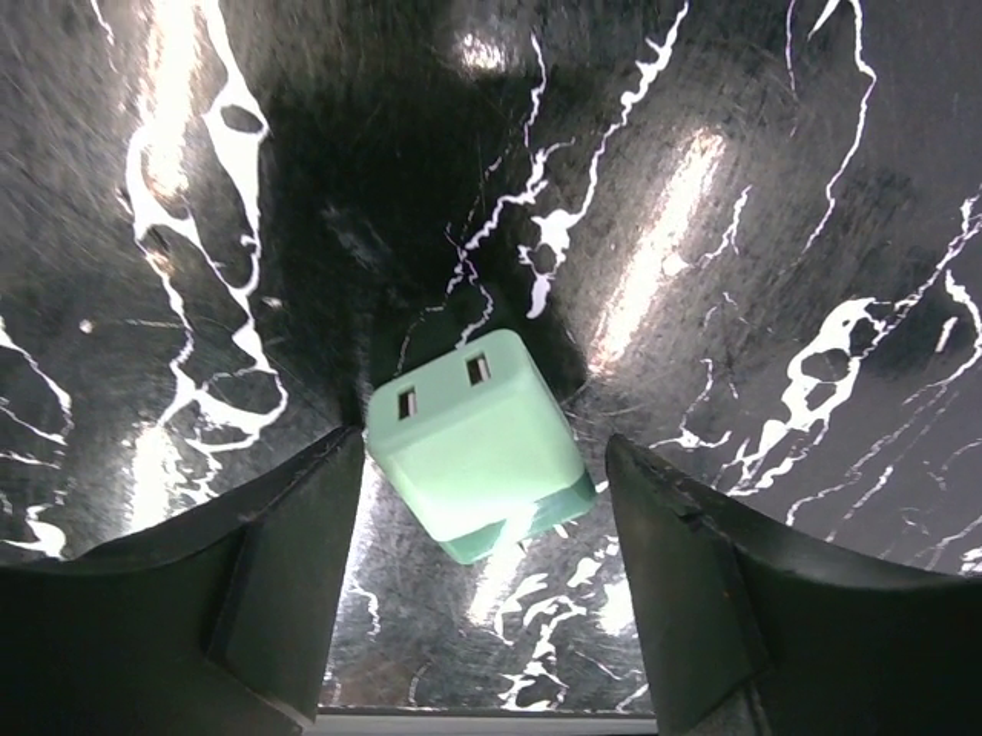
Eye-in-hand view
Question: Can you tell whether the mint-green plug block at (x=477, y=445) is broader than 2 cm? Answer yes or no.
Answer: Yes.

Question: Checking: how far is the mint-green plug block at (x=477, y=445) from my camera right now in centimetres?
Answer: 12.8

